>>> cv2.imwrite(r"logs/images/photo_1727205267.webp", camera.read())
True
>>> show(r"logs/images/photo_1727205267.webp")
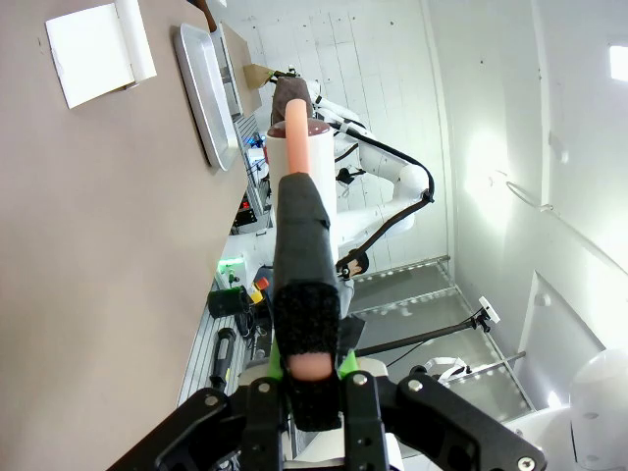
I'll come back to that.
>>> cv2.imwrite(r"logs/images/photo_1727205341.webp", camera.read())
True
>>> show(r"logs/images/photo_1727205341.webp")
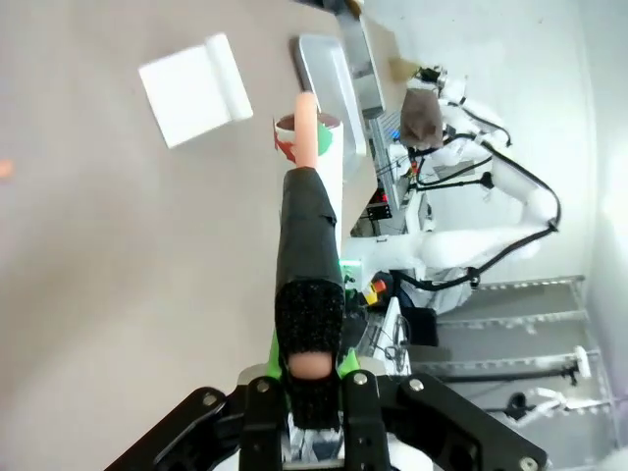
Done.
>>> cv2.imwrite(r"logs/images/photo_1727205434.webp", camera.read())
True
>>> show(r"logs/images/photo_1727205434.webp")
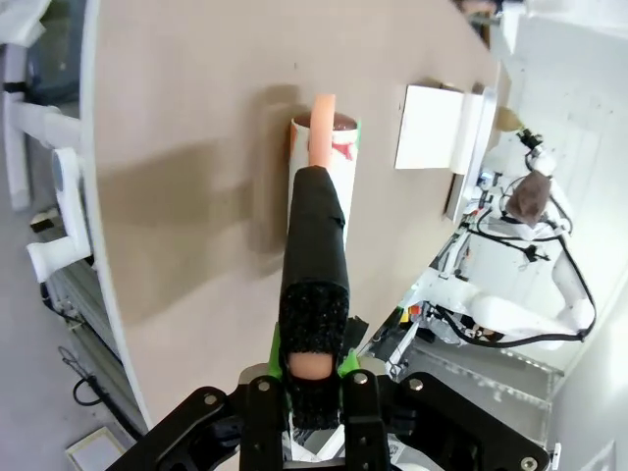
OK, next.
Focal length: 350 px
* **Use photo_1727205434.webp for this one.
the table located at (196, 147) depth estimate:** 0.17 m
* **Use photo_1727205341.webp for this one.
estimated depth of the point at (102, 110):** 0.29 m
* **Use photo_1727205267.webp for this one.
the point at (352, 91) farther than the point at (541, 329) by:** 1.19 m
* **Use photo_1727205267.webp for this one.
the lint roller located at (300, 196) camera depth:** 0.13 m
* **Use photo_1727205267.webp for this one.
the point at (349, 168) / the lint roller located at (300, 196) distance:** 2.81 m
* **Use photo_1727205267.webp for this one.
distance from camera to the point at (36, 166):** 0.22 m
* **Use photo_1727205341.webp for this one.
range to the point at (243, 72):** 0.51 m
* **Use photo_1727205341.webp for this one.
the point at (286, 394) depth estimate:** 0.11 m
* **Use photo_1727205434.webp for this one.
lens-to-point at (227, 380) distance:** 0.27 m
